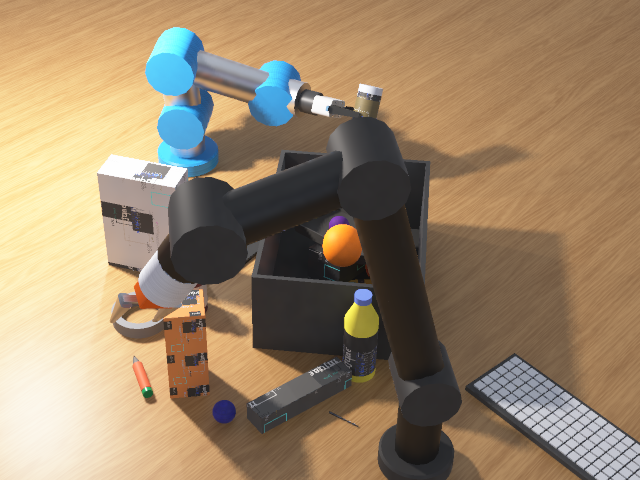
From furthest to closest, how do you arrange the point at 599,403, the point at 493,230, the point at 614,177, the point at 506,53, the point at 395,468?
1. the point at 506,53
2. the point at 614,177
3. the point at 493,230
4. the point at 599,403
5. the point at 395,468

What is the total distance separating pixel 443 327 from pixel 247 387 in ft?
1.296

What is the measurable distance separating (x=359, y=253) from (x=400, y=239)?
0.530 meters

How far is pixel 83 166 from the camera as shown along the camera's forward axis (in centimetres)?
245.5

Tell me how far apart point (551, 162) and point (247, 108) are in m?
0.733

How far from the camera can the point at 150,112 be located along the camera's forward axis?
8.655 ft

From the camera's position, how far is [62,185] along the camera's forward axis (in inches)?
94.37

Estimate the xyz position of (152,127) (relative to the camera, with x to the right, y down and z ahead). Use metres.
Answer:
(-0.393, -0.264, 2.587)

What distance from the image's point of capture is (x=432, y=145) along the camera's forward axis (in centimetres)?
255.5

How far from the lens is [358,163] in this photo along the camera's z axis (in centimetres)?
136.7

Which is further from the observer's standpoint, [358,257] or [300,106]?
[300,106]

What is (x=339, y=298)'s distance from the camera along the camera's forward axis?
191.9 cm

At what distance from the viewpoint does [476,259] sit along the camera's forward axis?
7.319ft

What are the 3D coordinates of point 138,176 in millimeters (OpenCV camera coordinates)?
(-337, -118, 2043)

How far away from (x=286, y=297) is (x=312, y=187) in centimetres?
57.8

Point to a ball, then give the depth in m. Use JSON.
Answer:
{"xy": [224, 411], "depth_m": 1.845}

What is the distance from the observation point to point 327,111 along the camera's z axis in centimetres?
235.0

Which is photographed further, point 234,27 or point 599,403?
point 234,27

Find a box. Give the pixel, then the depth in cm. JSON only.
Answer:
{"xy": [136, 208], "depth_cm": 207.7}
